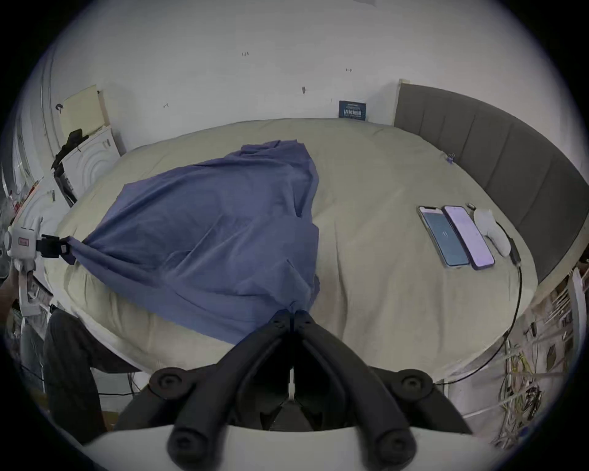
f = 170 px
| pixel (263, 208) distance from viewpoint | 28.1 centimetres. |
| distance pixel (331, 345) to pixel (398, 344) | 14.6 centimetres. |
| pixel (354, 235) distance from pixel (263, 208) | 15.1 centimetres. |
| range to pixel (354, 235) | 25.2 centimetres. |
